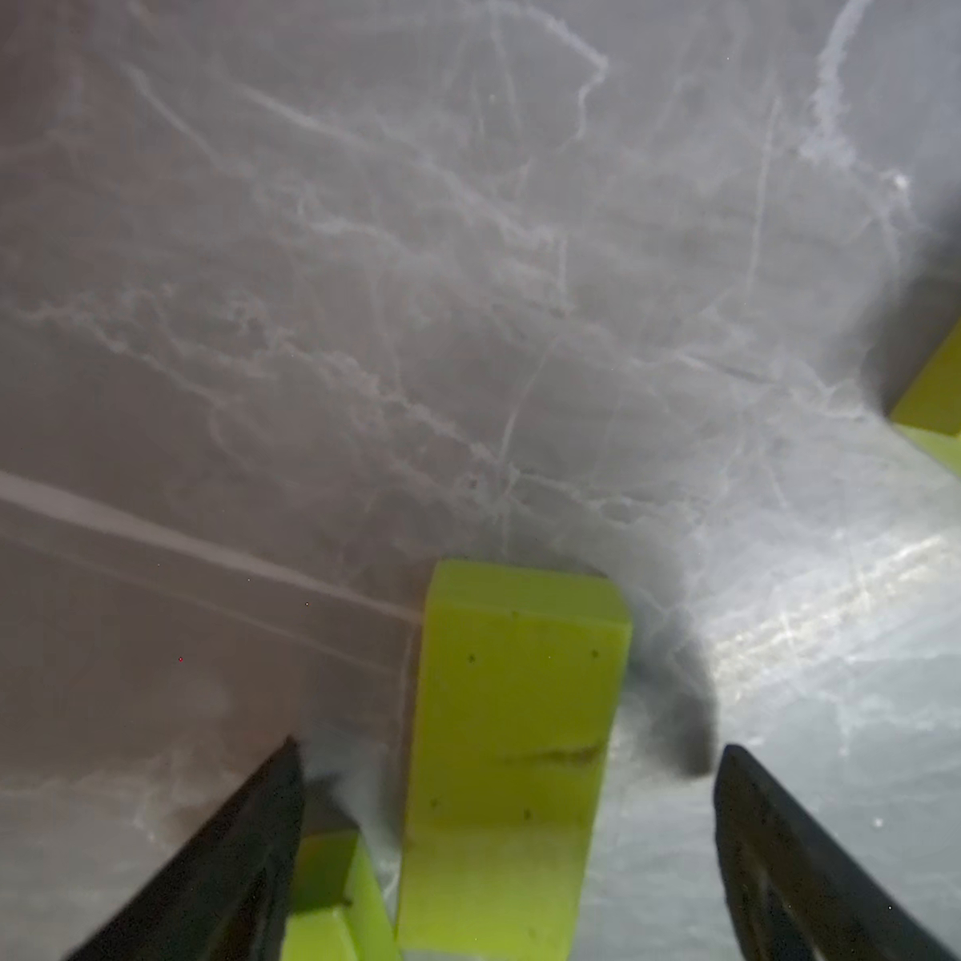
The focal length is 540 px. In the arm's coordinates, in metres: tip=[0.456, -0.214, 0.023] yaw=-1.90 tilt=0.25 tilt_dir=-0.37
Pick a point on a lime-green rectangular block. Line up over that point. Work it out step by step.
Lime-green rectangular block: at (516, 666)
Going straight down, the gripper lands at: (513, 777)
Error right in the picture ≈ 0.000 m
Error up in the picture ≈ 0.027 m
Picture right, in the arm's axes = (cos(yaw), sin(yaw)) = (cos(-1.90), sin(-1.90)) = (-0.323, -0.946)
Picture up, in the arm's axes = (-sin(yaw), cos(yaw)) = (0.946, -0.323)
Move = error right × picture right + error up × picture up = 0.000 × (-0.323, -0.946) + 0.027 × (0.946, -0.323) = (0.026, -0.009) m
New position = tip + move = (0.456, -0.214) + (0.026, -0.009) = (0.482, -0.223) m
Length of the move = √(0.026² + (-0.009)²) = 0.028 m
Lined up already (within 0.02 m)? 0.028 ≥ 0.02, so no
